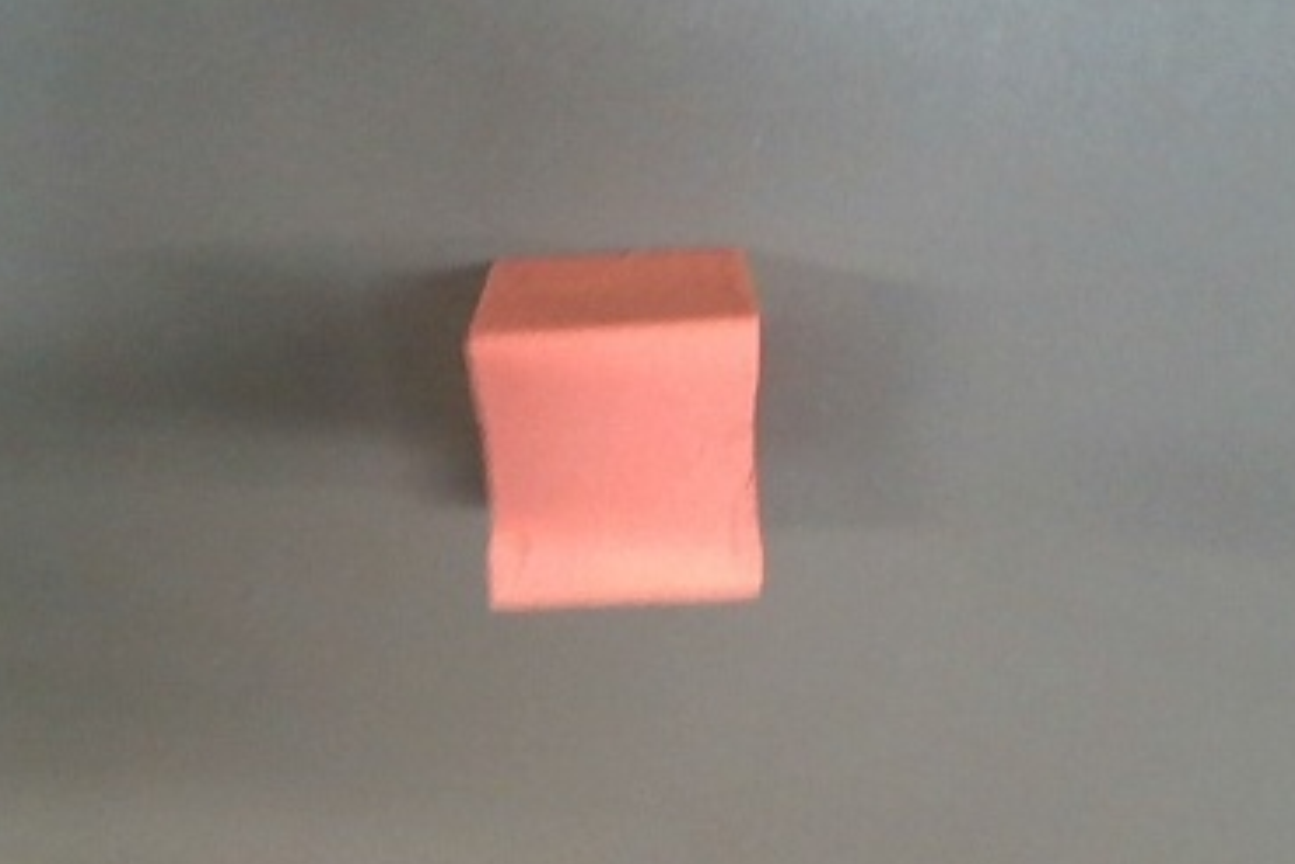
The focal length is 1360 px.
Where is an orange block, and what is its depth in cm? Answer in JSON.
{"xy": [614, 435], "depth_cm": 28.3}
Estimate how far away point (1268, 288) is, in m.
0.32
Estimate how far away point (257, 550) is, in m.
0.36
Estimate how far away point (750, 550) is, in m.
0.29
